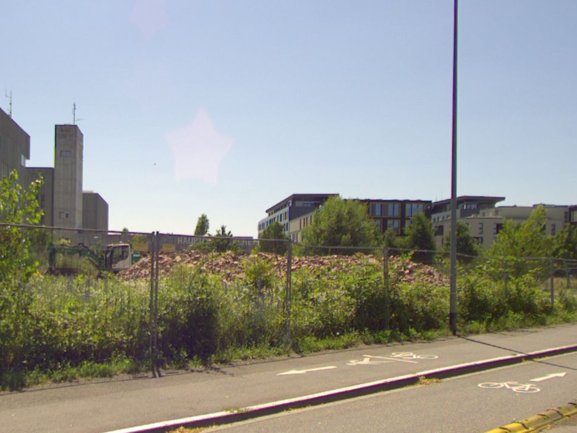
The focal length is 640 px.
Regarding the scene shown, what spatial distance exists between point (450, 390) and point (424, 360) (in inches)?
87.9

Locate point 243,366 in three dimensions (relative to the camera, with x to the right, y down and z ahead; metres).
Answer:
(-0.66, 2.17, 9.55)

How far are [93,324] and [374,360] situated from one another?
477cm

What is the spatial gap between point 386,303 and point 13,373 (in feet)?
30.8

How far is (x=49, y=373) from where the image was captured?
7663mm

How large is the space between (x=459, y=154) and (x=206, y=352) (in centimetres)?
907

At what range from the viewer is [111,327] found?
889 cm

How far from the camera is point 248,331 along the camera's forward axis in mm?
11225

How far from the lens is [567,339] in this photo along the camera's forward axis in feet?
54.8

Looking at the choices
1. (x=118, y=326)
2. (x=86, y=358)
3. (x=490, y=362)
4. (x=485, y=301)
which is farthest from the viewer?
(x=485, y=301)

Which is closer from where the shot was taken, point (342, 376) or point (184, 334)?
point (342, 376)

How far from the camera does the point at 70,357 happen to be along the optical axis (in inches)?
335

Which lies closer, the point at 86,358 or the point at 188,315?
the point at 86,358

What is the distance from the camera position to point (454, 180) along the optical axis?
16682 mm

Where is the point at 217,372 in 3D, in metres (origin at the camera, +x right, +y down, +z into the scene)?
(-0.99, 2.12, 8.90)

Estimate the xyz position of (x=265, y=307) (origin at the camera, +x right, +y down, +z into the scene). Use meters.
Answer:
(-0.44, 1.63, 11.97)

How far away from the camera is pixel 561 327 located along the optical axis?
19.7 m

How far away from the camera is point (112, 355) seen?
869 centimetres

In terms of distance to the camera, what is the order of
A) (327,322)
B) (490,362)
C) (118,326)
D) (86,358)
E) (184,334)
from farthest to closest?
(327,322) → (490,362) → (184,334) → (118,326) → (86,358)

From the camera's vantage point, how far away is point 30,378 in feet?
23.6

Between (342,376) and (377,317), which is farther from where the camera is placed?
(377,317)

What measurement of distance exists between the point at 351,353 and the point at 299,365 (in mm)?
1977

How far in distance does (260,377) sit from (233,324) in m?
2.57
